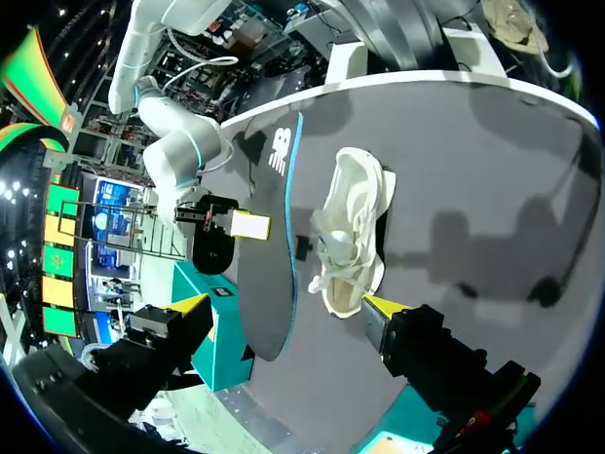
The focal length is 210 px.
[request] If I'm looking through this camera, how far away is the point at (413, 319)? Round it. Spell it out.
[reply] seven centimetres
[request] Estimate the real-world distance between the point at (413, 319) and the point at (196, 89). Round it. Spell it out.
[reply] two hundred eighty-one centimetres
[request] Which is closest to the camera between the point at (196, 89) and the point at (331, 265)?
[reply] the point at (331, 265)
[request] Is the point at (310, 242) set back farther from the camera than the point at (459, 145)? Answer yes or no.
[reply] yes
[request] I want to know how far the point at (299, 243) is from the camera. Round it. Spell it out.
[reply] forty-seven centimetres
